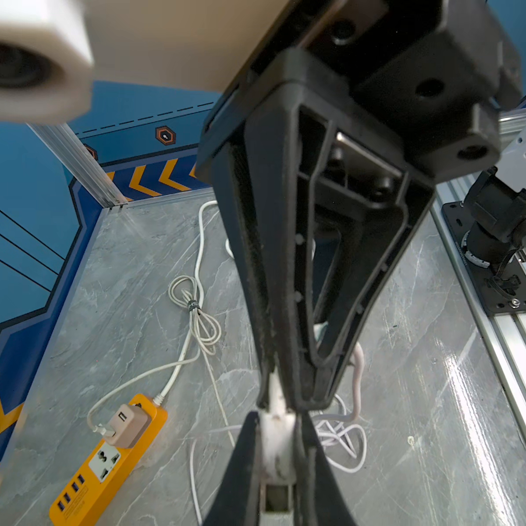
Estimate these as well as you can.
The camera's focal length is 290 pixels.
Prompt: How far do the arm's fingertips sit from the orange power strip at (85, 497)?
Options: 0.722 metres | 1.202 metres | 0.433 metres | 0.260 metres
Response: 0.433 metres

